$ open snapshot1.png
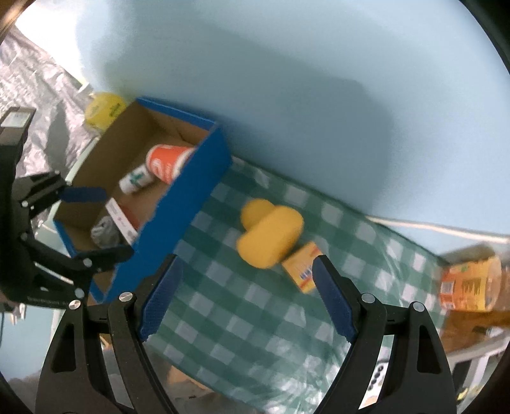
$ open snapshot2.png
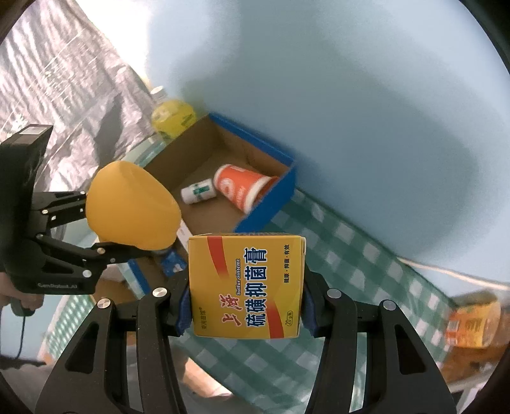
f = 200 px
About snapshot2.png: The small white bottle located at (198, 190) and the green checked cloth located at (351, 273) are 35.2 centimetres apart.
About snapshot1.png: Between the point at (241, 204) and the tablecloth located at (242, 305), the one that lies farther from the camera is the point at (241, 204).
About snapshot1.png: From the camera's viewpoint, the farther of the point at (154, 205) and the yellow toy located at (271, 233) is the point at (154, 205).
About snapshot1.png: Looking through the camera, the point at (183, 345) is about 25.5 centimetres away.
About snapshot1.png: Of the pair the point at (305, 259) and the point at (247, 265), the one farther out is the point at (247, 265).
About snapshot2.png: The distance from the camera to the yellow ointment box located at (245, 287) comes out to 8.4 centimetres.
